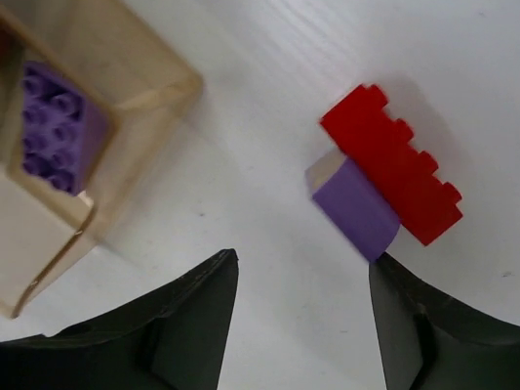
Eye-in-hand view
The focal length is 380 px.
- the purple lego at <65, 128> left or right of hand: left
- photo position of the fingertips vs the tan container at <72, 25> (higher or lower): lower
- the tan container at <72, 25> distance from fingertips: 15 cm
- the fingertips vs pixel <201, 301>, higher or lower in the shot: higher
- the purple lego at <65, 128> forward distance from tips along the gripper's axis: 6 cm
